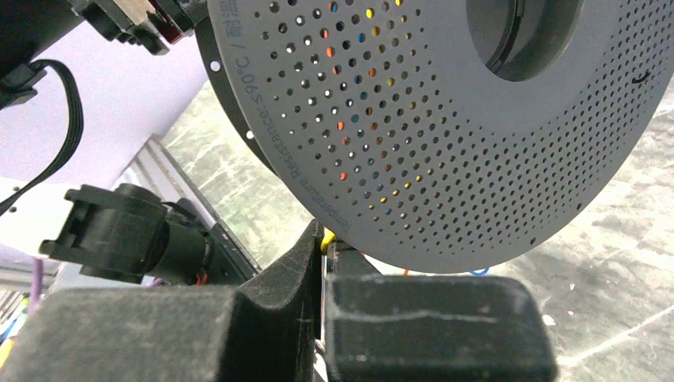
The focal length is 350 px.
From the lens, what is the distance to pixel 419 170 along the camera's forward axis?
0.106 m

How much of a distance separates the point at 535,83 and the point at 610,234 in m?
0.186

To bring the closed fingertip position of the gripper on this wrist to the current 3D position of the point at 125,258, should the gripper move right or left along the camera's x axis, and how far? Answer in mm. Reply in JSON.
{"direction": "left", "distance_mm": 192}

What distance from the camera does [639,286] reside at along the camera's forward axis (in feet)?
0.719

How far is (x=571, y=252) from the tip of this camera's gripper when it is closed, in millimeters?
195

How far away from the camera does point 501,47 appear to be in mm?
119

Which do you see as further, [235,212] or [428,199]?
[235,212]

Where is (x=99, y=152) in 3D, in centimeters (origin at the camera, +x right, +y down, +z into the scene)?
(-40.0, -6.1, 56.1)

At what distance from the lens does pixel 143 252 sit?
0.325 metres

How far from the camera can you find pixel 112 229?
11.98 inches

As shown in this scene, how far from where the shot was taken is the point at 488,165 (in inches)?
4.64

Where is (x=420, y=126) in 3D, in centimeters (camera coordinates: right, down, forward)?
(2.3, -1.8, 10.1)

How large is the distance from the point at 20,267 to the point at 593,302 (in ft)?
2.532

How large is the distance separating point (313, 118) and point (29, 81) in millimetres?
105

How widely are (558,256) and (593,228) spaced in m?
0.031

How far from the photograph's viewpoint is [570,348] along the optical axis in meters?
0.224

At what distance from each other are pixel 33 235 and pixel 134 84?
34.0 cm

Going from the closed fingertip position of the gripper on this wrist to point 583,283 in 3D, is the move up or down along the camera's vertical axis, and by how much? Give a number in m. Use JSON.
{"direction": "down", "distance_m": 0.046}

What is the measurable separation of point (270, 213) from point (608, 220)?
31.4cm

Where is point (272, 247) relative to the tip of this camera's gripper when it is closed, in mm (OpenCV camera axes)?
(-72, 45, 230)

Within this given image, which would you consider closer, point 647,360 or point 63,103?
point 647,360

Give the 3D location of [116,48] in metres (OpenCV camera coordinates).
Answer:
(-0.333, -0.207, 0.501)

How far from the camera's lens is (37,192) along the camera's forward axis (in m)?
0.287

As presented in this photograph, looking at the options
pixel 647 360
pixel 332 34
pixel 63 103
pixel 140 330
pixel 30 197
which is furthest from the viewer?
pixel 63 103

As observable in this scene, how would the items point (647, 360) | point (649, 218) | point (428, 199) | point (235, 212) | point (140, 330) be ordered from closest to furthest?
point (140, 330) → point (428, 199) → point (647, 360) → point (649, 218) → point (235, 212)

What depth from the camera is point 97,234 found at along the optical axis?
11.79 inches

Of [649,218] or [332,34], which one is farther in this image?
[649,218]
